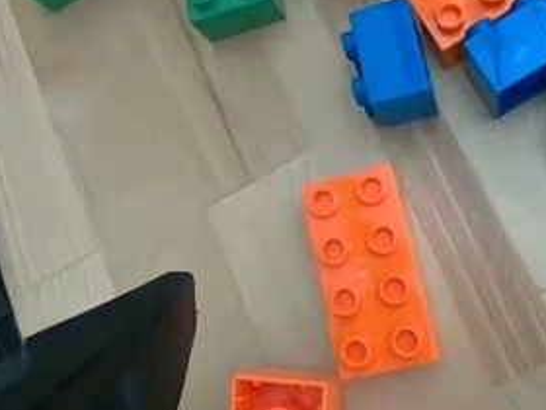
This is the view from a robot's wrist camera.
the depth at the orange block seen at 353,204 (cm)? The orange block seen at 353,204 has a depth from the camera of 20.4cm.
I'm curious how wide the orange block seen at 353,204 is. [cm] To fit around the orange block seen at 353,204, the fingers should spread 3.1cm.
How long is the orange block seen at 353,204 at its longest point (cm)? In real life, the orange block seen at 353,204 is about 6.1cm long.
